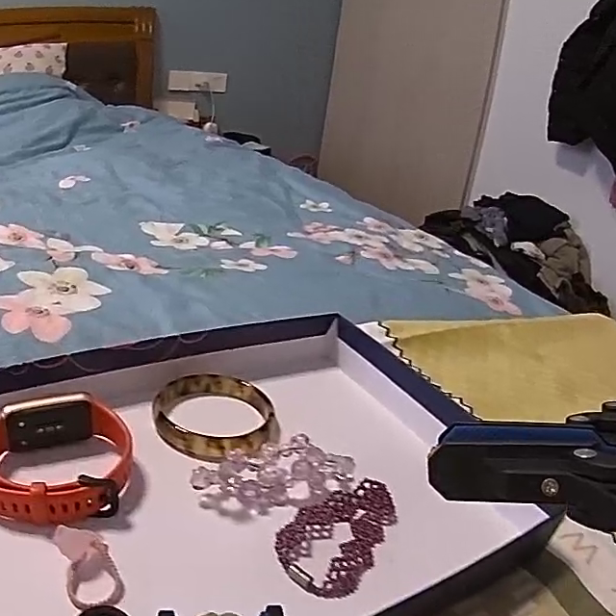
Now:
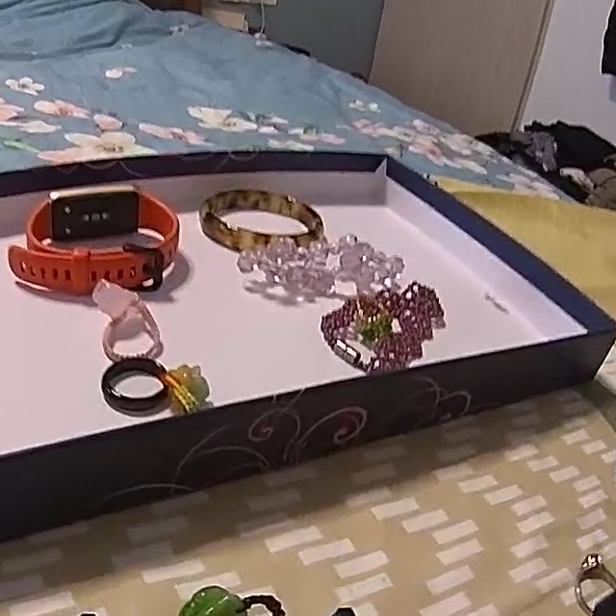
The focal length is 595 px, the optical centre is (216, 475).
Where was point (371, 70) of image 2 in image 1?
[320, 149]
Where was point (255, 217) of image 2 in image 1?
[207, 409]
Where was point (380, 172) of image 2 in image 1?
[331, 334]
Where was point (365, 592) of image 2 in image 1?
out of view
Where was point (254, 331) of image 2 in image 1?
[210, 557]
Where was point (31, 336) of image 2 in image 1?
out of view
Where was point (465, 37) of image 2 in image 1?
[411, 112]
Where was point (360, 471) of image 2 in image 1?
out of view
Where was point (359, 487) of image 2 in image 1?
out of view
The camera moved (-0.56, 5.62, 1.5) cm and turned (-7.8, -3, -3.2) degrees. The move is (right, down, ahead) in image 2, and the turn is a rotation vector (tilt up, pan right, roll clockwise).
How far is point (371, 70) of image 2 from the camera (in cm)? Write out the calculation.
In image 1: (320, 149)
Lens distortion: too large to triangulate
Depth ~ 220.2 cm
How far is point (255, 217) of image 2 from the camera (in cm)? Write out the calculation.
In image 1: (207, 409)
Lens distortion: too large to triangulate
Depth ~ 29.1 cm
